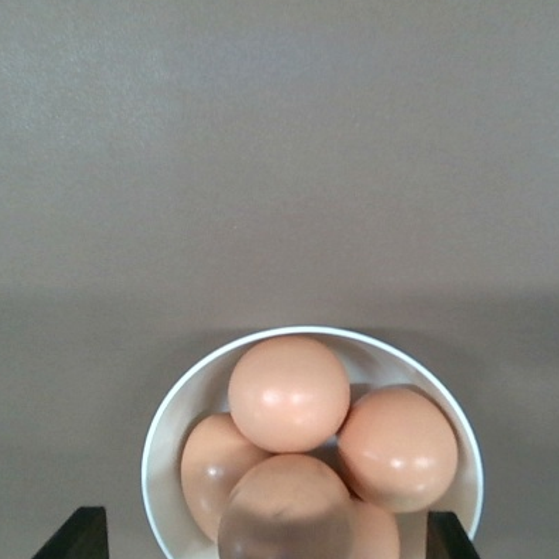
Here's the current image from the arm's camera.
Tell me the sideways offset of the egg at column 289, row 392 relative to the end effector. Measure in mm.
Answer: Right 5mm
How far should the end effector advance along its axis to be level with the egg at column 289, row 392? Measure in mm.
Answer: 17mm
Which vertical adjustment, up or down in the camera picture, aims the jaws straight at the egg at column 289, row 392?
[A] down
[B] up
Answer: [B]
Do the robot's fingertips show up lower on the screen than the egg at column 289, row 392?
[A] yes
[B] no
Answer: [A]
